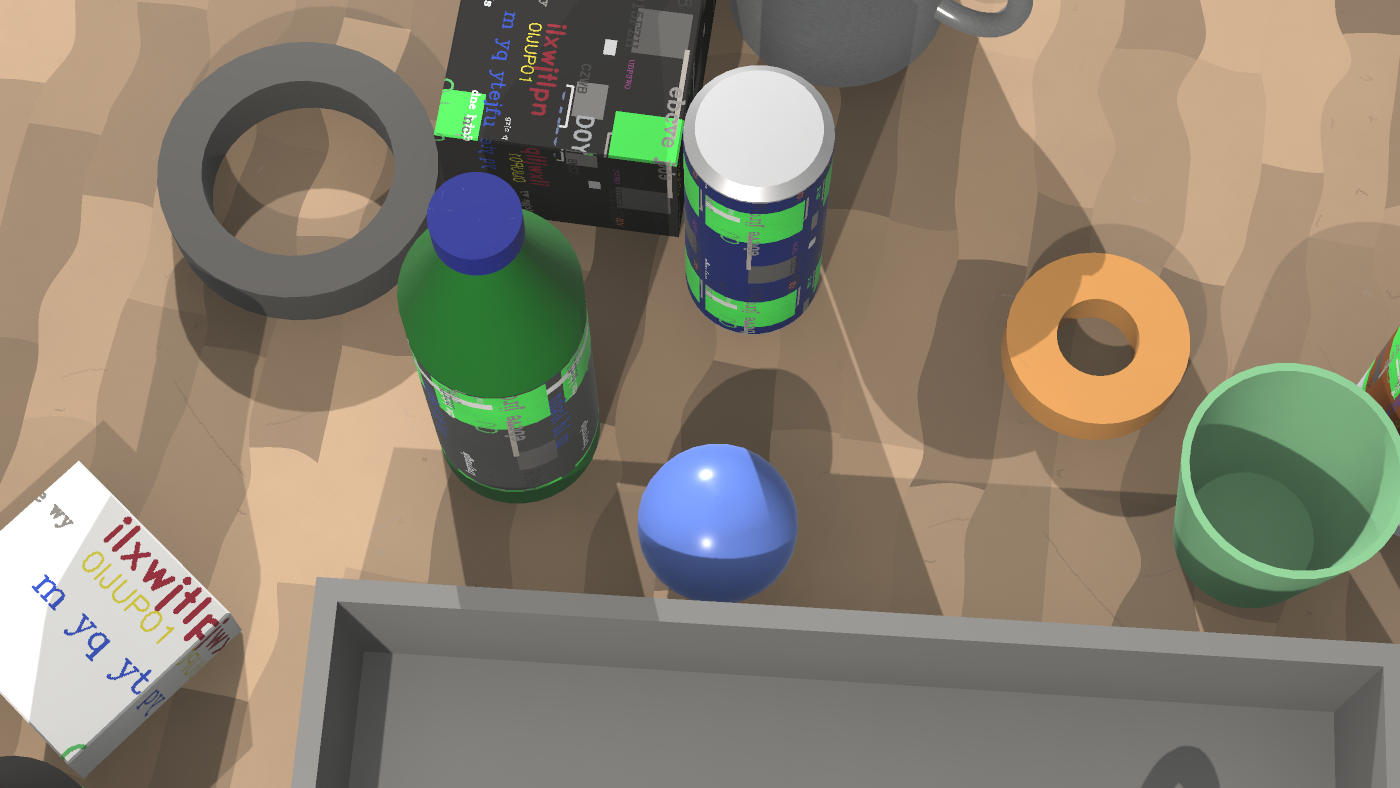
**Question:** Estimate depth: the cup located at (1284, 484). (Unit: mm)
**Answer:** 954

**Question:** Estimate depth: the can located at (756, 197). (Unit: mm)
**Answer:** 856

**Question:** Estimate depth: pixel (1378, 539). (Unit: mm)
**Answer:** 864

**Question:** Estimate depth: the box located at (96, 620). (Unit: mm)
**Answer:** 914

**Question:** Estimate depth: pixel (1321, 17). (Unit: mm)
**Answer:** 1028

